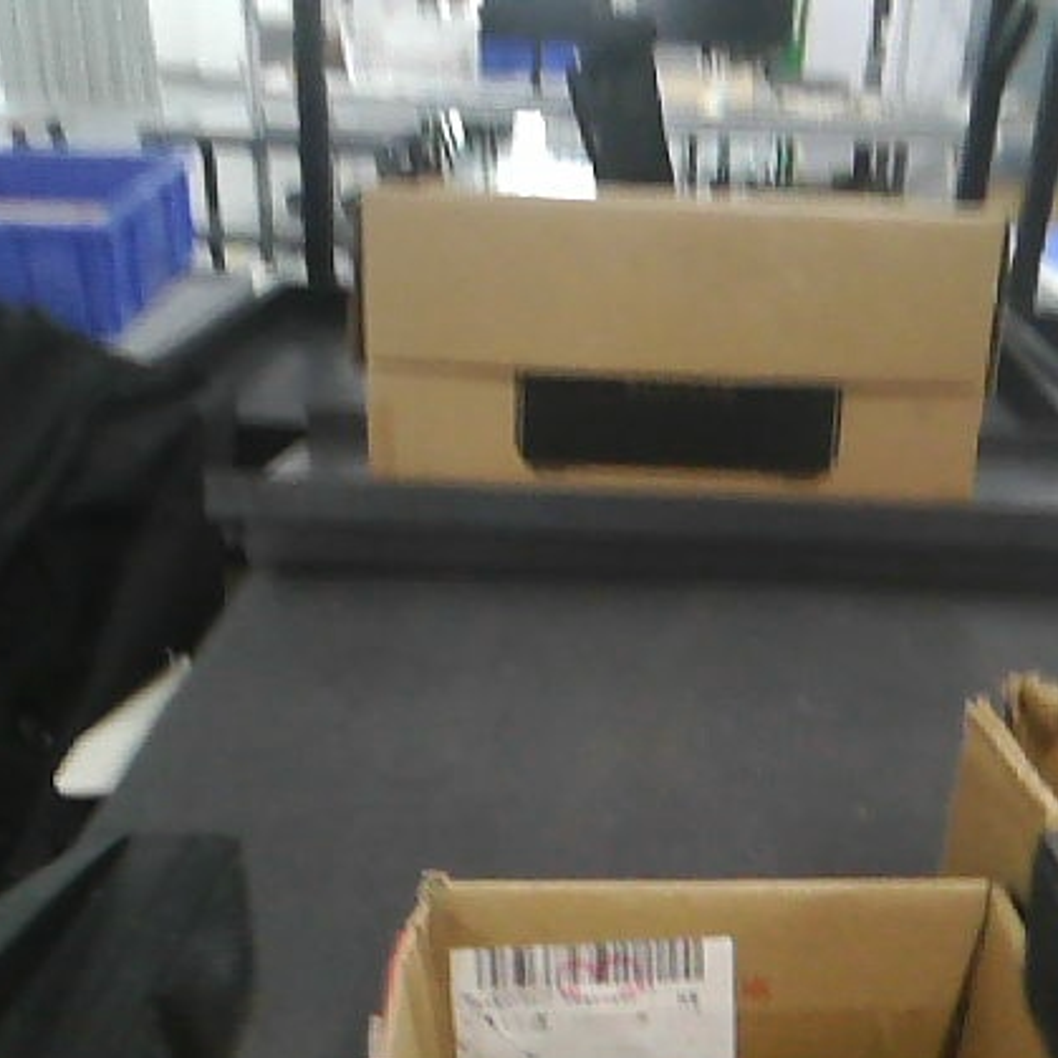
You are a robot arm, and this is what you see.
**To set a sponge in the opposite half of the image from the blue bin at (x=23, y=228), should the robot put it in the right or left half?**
Right.

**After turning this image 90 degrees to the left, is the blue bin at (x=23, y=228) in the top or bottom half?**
Bottom.

